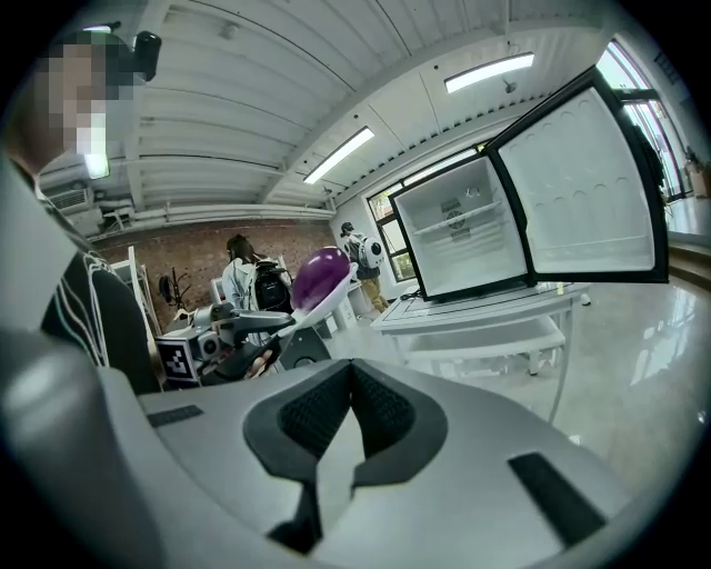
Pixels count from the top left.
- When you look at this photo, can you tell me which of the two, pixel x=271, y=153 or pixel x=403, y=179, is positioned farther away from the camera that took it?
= pixel x=403, y=179
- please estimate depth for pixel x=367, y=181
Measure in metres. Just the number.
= 3.43
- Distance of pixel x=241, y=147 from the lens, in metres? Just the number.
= 1.50
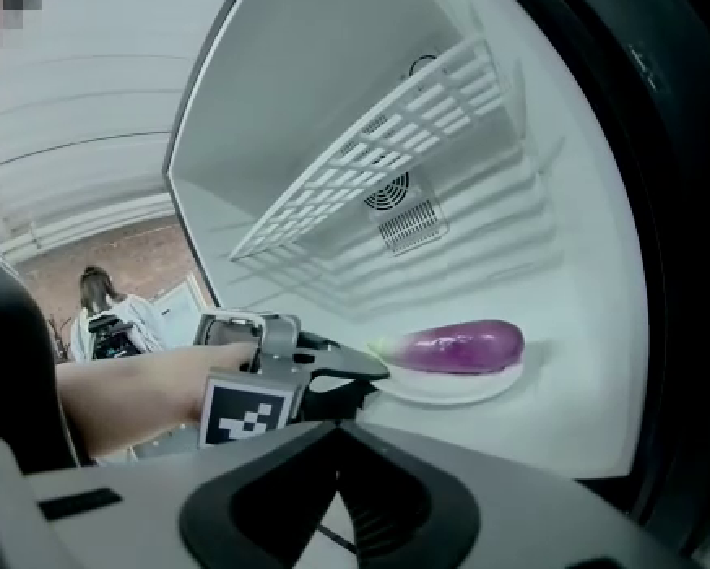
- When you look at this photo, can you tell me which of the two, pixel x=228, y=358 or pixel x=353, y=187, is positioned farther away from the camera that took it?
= pixel x=353, y=187
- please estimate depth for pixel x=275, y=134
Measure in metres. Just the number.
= 0.32
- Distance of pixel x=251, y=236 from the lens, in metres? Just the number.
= 0.28
